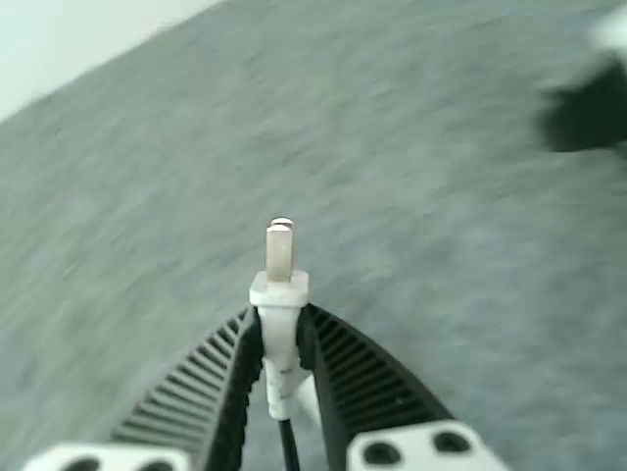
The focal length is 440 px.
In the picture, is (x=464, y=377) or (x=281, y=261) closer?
(x=281, y=261)

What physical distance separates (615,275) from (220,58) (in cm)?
32.2

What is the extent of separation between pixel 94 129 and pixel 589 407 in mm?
367

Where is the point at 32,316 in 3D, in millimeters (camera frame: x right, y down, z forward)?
(-166, 47, 263)

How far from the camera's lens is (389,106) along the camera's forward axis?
316 mm

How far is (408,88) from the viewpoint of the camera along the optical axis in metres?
0.322

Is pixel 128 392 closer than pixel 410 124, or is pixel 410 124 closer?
pixel 128 392

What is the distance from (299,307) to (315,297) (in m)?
0.120

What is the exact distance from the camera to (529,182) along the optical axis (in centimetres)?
26.6

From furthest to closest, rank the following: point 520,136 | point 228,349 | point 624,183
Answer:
point 520,136
point 624,183
point 228,349

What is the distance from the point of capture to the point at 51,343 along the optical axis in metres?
0.251

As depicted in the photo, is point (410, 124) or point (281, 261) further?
point (410, 124)

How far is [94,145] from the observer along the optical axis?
337 mm

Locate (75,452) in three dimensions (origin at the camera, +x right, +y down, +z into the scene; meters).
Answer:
(-0.039, 0.036, 0.073)

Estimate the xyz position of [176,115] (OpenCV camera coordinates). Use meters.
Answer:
(-0.104, -0.094, 0.343)

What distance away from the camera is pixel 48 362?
245mm

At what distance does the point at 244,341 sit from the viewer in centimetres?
10.8

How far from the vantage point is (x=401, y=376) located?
3.75 inches

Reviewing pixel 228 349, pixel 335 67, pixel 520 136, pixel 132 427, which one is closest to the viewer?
pixel 132 427

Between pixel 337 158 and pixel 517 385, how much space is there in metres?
0.170

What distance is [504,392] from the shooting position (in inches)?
8.13

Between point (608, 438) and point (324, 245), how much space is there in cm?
16.2

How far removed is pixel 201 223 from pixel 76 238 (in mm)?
84
